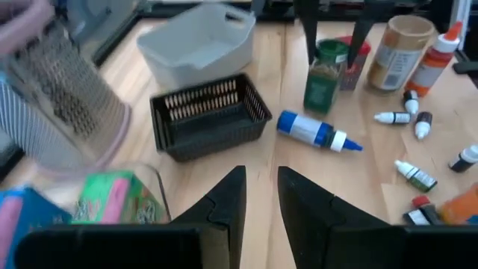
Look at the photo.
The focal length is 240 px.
Give the horizontal offset in the image from the fingertips to the green-lidded jar.
a: 105 mm right
b: 105 mm left
-> a
For a straight-on approach to the green packet @ (x=116, y=201), what lateral and vertical repositioning does the gripper need first?
a: 105 mm left, 54 mm up
b: 105 mm left, 54 mm down
c: 105 mm right, 54 mm down
d: 105 mm right, 54 mm up
-> b
Could you tell me how far to the left or right the black basket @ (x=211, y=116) is from the fingers?
a: 60 mm right
b: 60 mm left
-> b
How should the TCP move vertically in its camera image, up or down, to point straight at the green-lidded jar?
a: down
b: up
-> b
How much reach is still needed along the approach axis to get level with the black basket?
a: 73 mm
b: 147 mm
c: 297 mm
-> c
92 mm forward along the gripper axis — would that still leave it short of the green packet @ (x=116, y=201)?
a: Yes
b: No
-> b
Robot, how far forward along the tool axis is the green-lidded jar from your fingertips?
a: 487 mm
b: 57 mm
c: 238 mm
d: 116 mm
-> c
